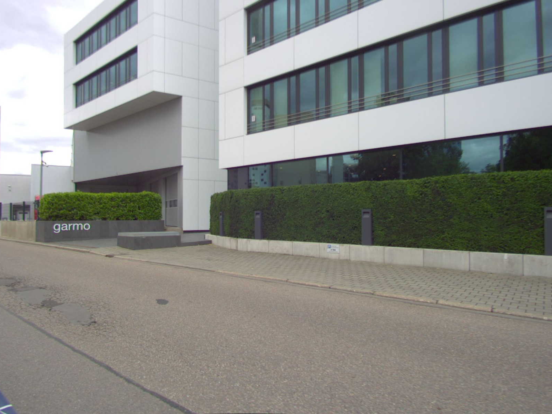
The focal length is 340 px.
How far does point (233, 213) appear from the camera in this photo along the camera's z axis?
13296 millimetres

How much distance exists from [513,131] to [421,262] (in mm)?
4494

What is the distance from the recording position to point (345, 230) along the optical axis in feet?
34.0

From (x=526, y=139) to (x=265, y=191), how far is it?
23640mm

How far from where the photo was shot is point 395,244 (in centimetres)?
958

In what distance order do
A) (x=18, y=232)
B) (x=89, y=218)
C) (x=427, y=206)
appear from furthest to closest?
(x=18, y=232)
(x=89, y=218)
(x=427, y=206)

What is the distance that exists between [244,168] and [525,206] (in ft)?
34.8

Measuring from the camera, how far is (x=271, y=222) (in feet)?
39.3

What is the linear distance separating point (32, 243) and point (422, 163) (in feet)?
114

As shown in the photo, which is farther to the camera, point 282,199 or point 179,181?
point 179,181

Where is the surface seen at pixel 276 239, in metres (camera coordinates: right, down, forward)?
(0.02, 1.09, 11.91)

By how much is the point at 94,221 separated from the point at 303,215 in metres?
13.0

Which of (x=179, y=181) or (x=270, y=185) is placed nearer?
(x=270, y=185)

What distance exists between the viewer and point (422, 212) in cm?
907

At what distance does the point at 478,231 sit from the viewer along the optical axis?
8363mm

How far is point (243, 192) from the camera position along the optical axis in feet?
42.2

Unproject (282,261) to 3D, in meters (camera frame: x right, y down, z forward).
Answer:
(0.17, 1.55, 10.17)

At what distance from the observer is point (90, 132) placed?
28360 millimetres

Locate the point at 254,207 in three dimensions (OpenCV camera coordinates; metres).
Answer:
(-0.80, 0.02, 12.46)

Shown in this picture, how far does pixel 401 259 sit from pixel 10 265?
11.2 m

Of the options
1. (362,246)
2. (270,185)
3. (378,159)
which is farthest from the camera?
(378,159)

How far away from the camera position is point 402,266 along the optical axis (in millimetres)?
9037

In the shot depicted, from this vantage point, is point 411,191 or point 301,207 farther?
point 301,207
